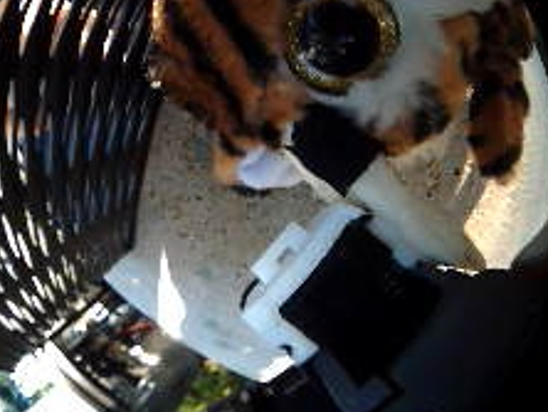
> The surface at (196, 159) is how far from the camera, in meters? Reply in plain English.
The camera sees the surface at (196, 159) at a depth of 0.086 meters.
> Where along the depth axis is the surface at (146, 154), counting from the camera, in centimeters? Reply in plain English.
Along the camera's viewing axis, the surface at (146, 154) is 8.6 centimeters out.
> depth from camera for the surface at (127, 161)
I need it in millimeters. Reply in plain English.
From where the picture was taken, the surface at (127, 161) is about 72 millimeters away.
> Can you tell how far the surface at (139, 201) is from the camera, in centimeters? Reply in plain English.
In camera coordinates, the surface at (139, 201) has a depth of 10.6 centimeters.
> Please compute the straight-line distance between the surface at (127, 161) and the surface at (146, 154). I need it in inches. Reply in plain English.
The distance of the surface at (127, 161) from the surface at (146, 154) is about 0.6 inches.
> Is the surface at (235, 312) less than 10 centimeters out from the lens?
no
